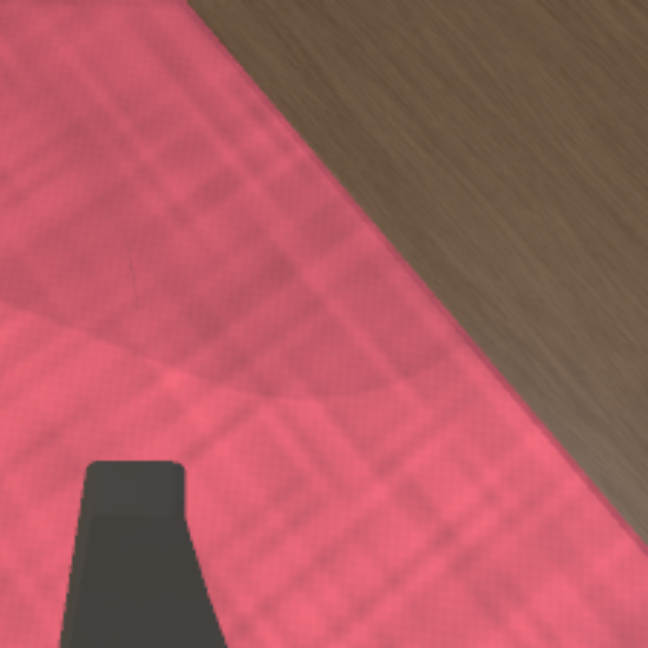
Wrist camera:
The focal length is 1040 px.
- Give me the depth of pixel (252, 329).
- about 18.0 centimeters
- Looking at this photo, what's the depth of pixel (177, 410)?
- about 17.5 centimeters
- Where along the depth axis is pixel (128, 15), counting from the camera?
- about 18.8 centimeters
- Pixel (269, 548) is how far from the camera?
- about 17.3 centimeters
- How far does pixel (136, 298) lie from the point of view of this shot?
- about 17.8 centimeters
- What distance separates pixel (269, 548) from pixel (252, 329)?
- about 3.5 centimeters
